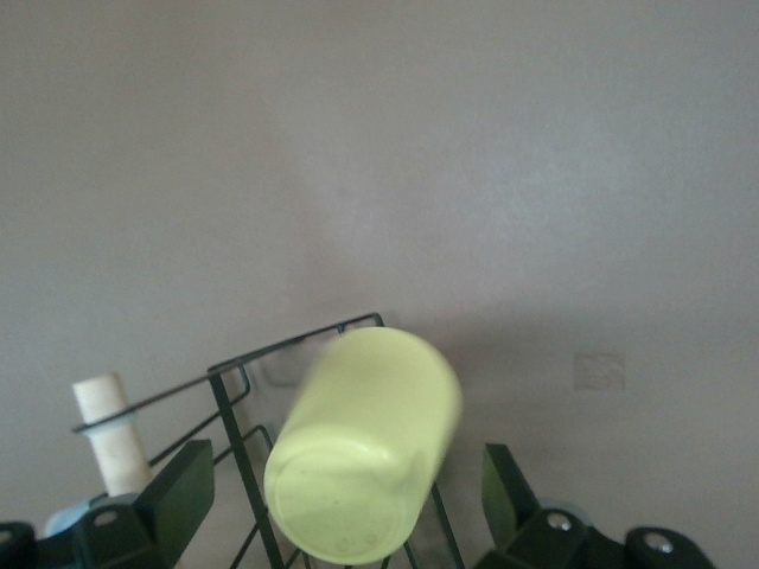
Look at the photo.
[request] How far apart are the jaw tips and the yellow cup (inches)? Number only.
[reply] 0.6
